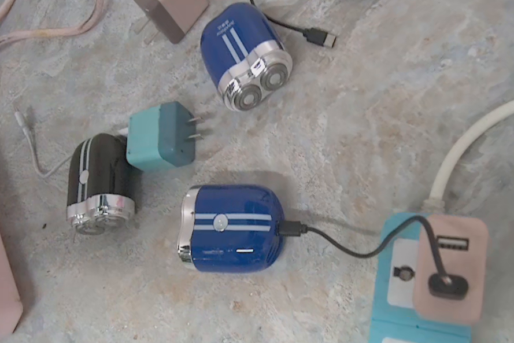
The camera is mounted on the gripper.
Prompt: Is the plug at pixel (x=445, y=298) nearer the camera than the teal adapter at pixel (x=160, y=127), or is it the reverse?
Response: plug

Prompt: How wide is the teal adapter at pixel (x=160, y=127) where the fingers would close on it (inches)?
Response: 2

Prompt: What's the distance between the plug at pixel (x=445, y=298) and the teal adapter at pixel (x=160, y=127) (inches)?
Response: 9

